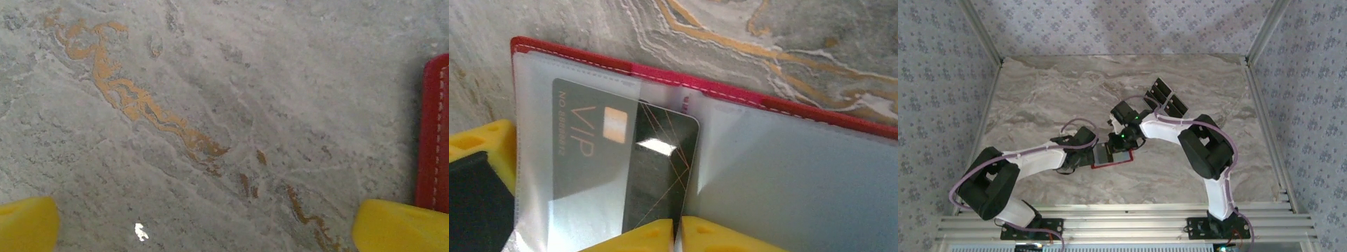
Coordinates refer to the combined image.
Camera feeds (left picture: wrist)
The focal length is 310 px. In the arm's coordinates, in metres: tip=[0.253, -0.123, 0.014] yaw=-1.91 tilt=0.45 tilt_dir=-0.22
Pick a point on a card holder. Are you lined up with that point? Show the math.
Card holder: at (434, 134)
Spot straight below the gripper: (209, 212)
Offset right in the image ≈ 0.064 m
Offset up in the image ≈ 0.025 m
Image right, in the arm's axes = (cos(yaw), sin(yaw)) = (cos(-1.91), sin(-1.91)) = (-0.333, -0.943)
Image up, in the arm's axes = (-sin(yaw), cos(yaw)) = (0.943, -0.333)
Move = offset right × image right + offset up × image up = 0.064 × (-0.333, -0.943) + 0.025 × (0.943, -0.333) = (0.002, -0.069) m
Target = tip + move = (0.253, -0.123) + (0.002, -0.069) = (0.255, -0.192) m
Length of the move = √(0.002² + (-0.069)²) = 0.069 m
Lined up (within 0.02 m)? 0.069 ≥ 0.02, so no
